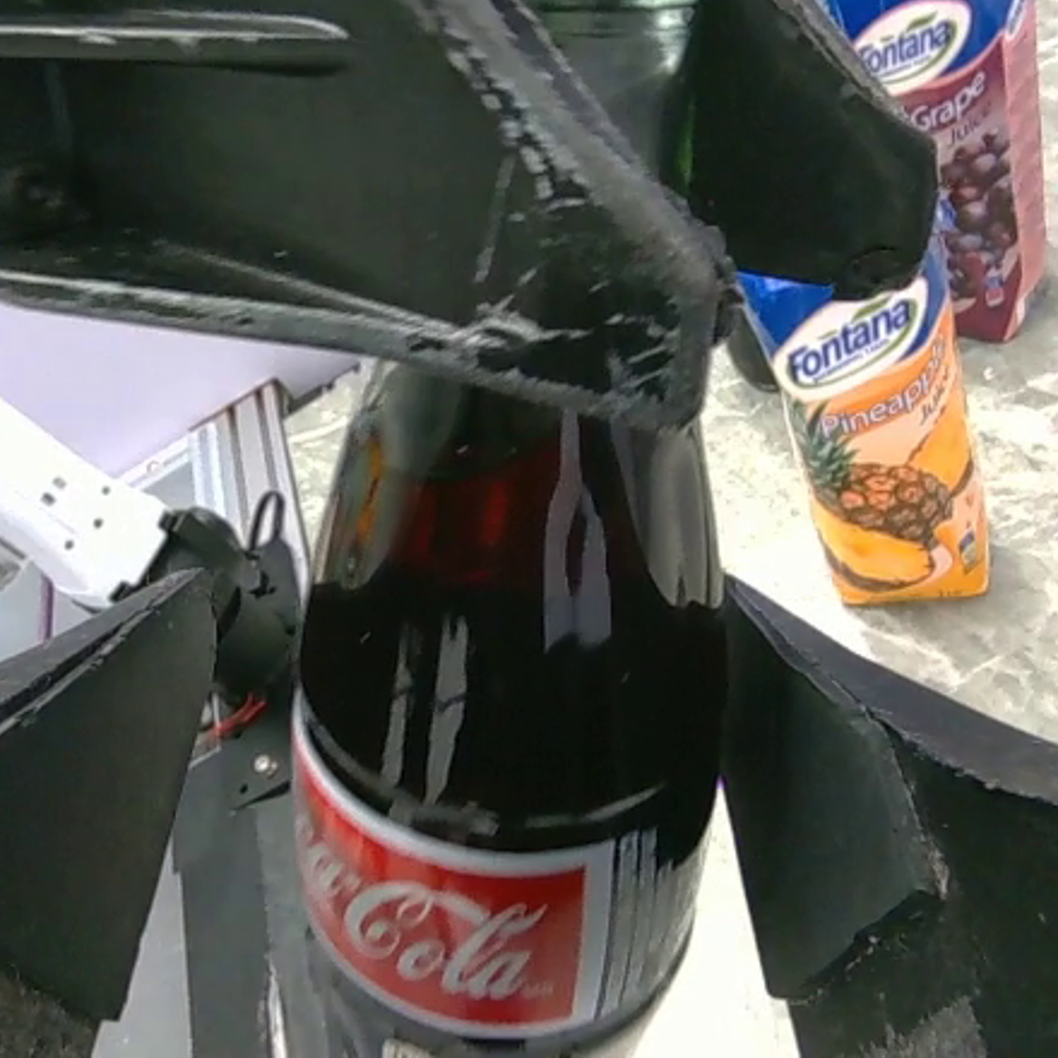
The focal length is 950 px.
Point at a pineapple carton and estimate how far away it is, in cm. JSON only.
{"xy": [869, 373], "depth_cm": 34.8}
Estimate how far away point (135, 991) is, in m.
0.54
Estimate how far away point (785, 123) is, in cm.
8.3
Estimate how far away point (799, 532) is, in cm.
52.3
